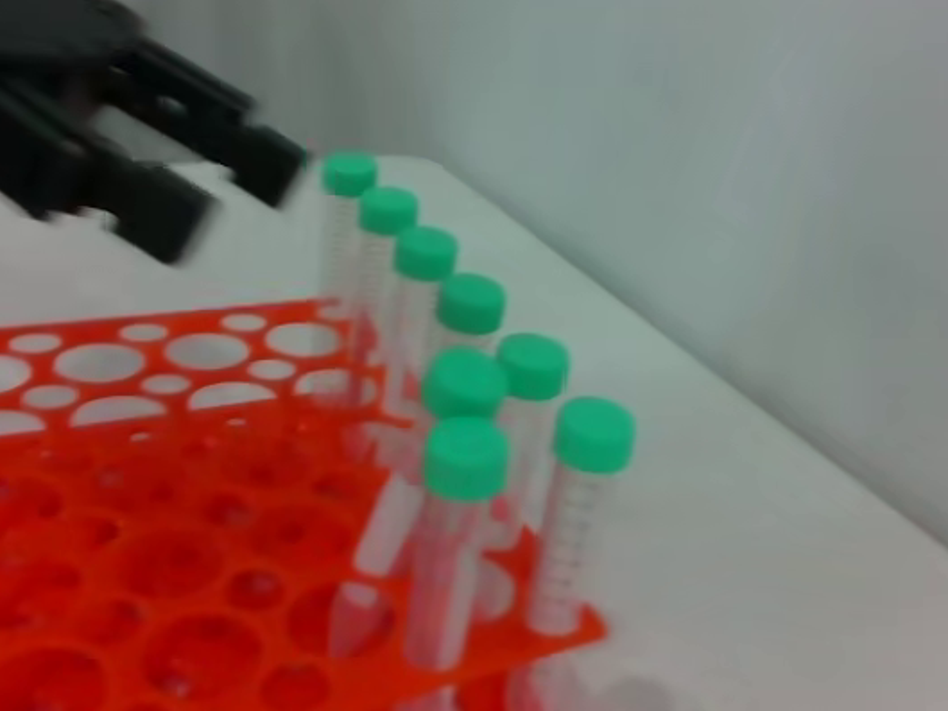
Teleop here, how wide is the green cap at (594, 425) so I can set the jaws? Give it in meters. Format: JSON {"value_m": 0.019}
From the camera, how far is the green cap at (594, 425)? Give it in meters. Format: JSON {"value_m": 0.262}
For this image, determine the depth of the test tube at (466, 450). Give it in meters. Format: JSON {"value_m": 0.240}
